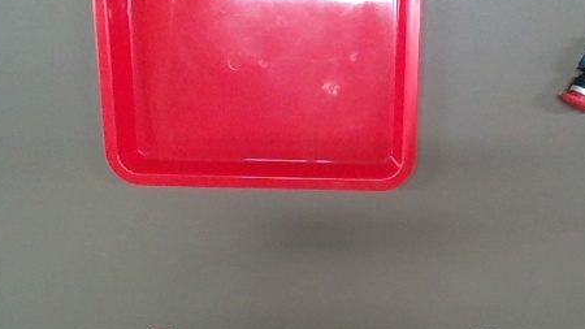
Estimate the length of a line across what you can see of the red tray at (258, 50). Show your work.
Physical size ≈ 33.1 cm
Edge pixels: (97, 55), (417, 61)
Apparent size = √((417 - 97)² + (61 - 55)²) = 320 px
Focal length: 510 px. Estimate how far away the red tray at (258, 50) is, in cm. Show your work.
Depth = focal length × physical size / apparent size = 510 × 33.1 / 320 = 52.8 cm
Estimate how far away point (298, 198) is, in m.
0.575
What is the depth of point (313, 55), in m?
0.542
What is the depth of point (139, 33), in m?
0.538
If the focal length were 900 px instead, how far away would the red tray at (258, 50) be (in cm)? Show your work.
Depth = focal length × physical size / apparent size = 900 × 33.1 / 320 = 93.1 cm
